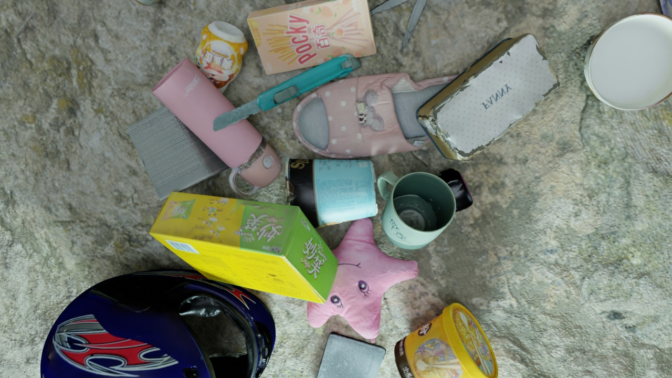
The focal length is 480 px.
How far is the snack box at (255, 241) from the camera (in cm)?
65.8
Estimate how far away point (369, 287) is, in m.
0.68
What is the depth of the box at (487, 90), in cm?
60.9
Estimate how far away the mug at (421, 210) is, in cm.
65.9
